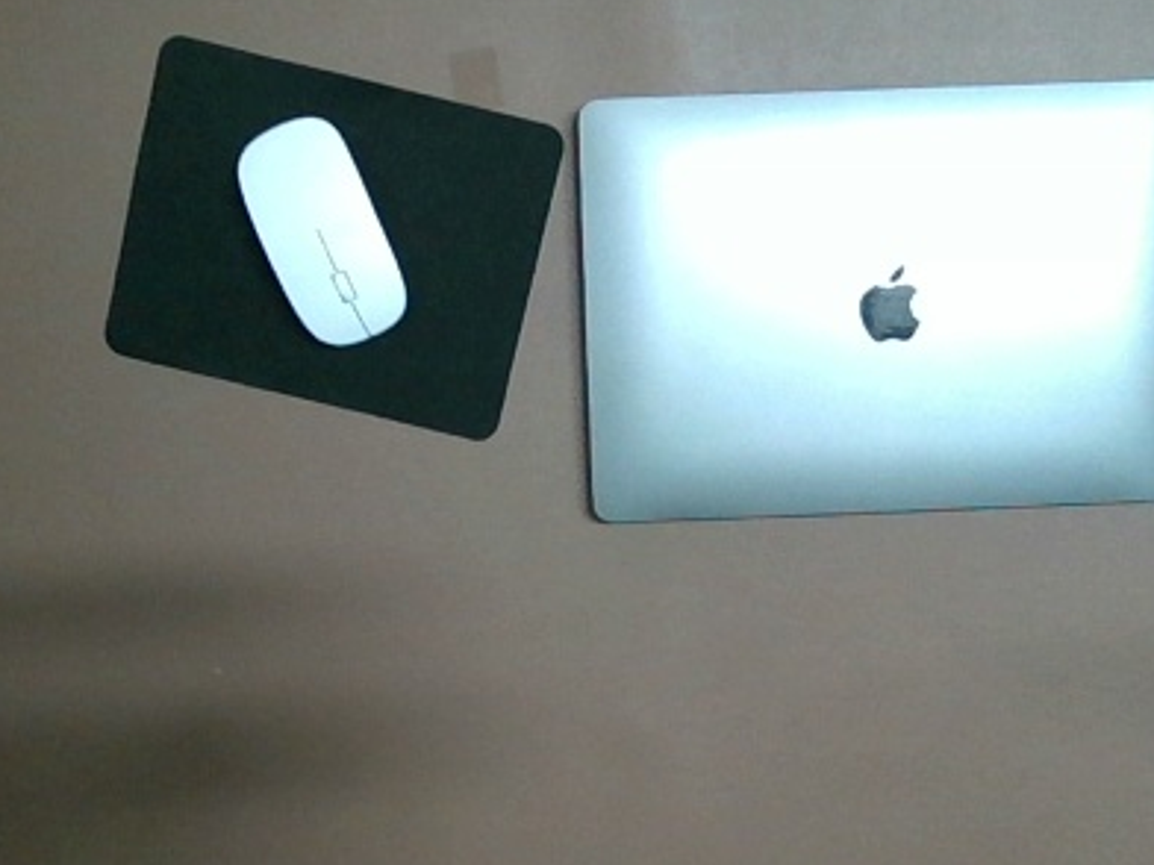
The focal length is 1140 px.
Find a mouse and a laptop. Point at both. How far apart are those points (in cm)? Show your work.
Mouse: pixel (298, 178), depth ~ 55.0 cm
Laptop: pixel (908, 295), depth ~ 57.3 cm
Difference in the image plane ~ 30.6 cm
Depth difference = 57.3 - 55.0 = 2.3 cm
Straight-line distance = sqrt(difference in the image plane**2 + depth difference**2) = sqrt(30.6**2 + 2.3**2) = 30.7 cm
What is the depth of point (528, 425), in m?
0.586
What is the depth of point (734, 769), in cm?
60.9
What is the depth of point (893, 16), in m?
0.560
